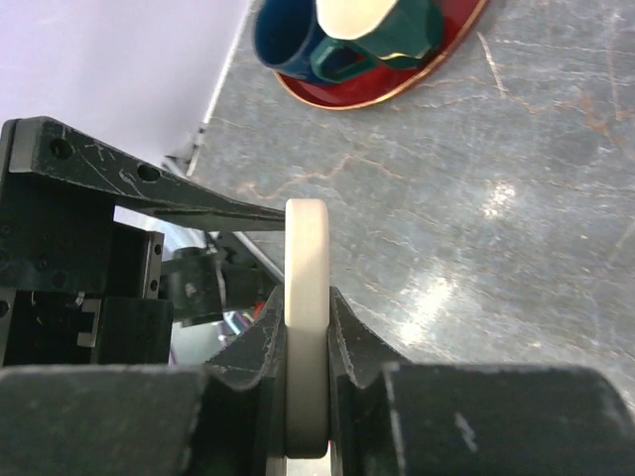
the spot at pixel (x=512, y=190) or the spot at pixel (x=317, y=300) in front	The spot at pixel (x=317, y=300).
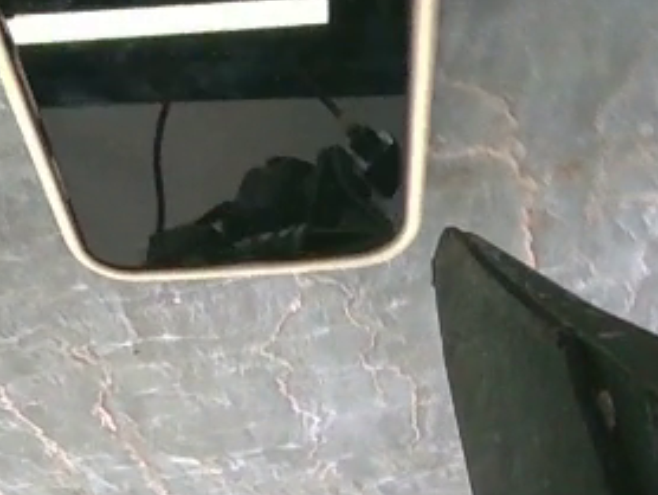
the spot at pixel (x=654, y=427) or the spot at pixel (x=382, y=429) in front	The spot at pixel (x=654, y=427).
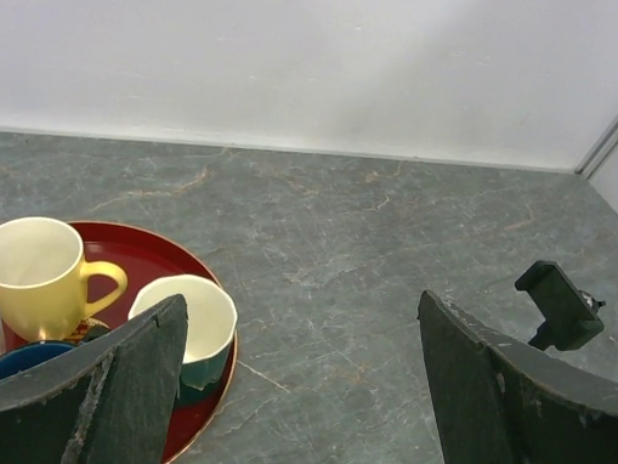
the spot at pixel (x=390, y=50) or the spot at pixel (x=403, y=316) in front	The spot at pixel (x=403, y=316).
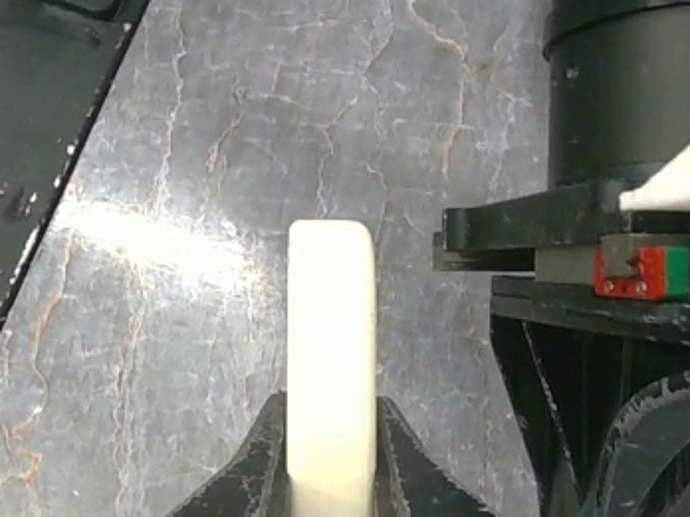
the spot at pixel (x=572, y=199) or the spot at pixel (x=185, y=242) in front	The spot at pixel (x=572, y=199).
